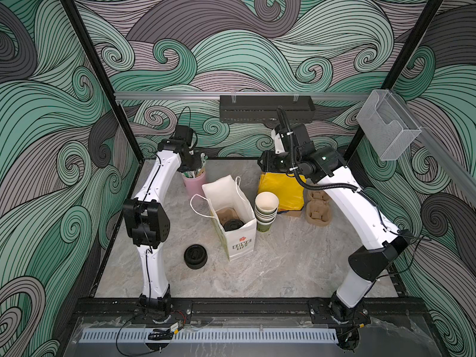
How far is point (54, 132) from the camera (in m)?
0.682
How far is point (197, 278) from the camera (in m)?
0.828
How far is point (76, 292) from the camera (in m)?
0.771
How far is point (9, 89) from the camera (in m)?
0.542
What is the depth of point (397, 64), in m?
0.858
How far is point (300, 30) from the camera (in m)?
0.794
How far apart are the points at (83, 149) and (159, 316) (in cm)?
65.2
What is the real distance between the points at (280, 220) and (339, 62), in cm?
70.5
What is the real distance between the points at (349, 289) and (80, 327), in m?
0.861
